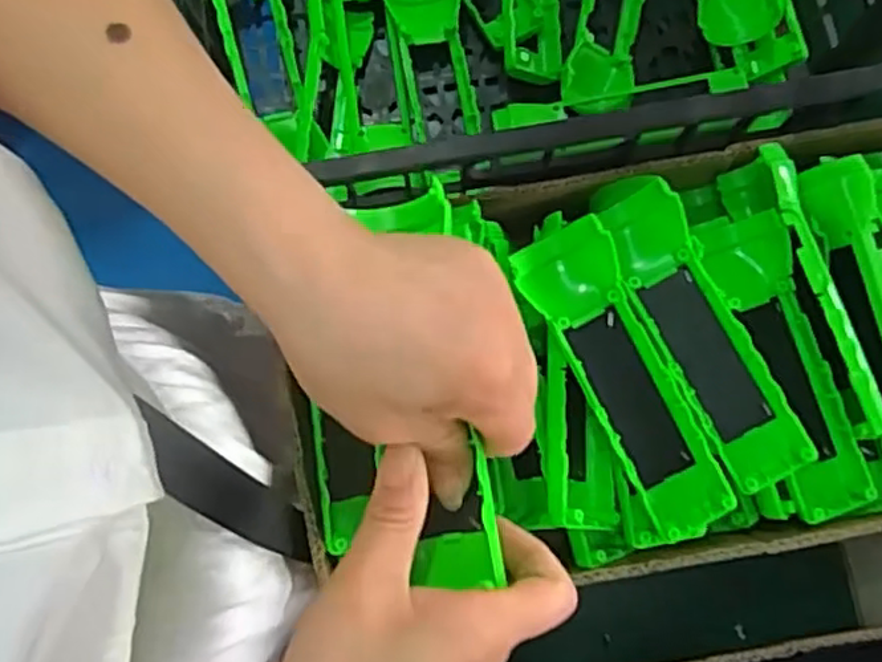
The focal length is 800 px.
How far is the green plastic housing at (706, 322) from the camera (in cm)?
42.1
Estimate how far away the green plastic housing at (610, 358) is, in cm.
40.4
